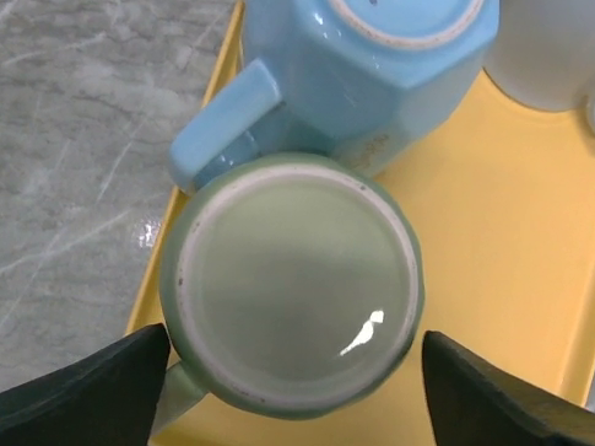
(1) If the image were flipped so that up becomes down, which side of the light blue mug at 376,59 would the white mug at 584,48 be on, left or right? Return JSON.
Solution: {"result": "right"}
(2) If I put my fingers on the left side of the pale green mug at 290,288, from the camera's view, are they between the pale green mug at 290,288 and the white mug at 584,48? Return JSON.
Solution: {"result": "no"}
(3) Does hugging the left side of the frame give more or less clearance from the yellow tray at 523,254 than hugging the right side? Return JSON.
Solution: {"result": "more"}
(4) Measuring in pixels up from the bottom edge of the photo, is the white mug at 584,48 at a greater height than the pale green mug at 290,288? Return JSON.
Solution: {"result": "yes"}
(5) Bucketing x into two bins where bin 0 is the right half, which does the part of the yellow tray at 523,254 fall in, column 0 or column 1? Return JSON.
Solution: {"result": "column 0"}
